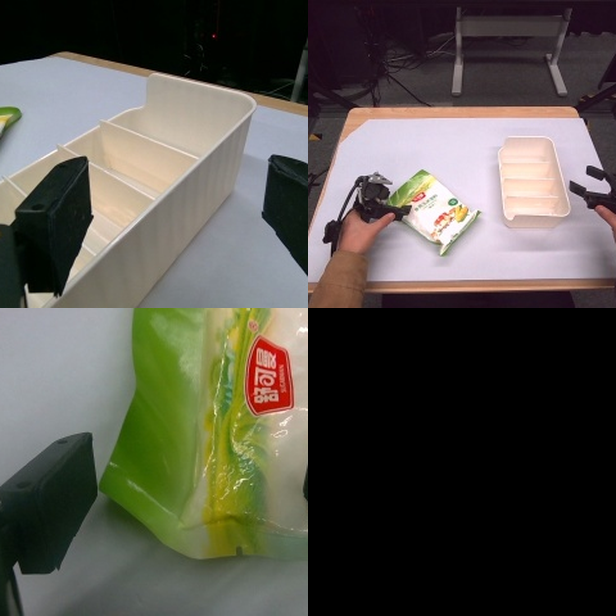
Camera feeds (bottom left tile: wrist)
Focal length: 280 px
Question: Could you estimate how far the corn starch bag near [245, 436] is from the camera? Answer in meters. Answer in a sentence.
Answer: In this image, the depth of the corn starch bag near [245, 436] is roughly 0.098 m.

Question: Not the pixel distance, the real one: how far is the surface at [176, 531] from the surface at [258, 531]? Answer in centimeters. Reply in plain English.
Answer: Straight-line distance, the surface at [176, 531] to the surface at [258, 531]: 2.8 cm.

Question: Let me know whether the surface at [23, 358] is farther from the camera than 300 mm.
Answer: No.

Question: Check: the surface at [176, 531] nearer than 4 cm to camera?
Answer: No.

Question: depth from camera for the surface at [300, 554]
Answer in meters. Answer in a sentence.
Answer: Measured from the camera, the surface at [300, 554] is 0.092 m away.

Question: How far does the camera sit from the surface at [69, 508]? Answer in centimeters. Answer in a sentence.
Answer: Looking through the camera, the surface at [69, 508] is about 8.4 cm away.

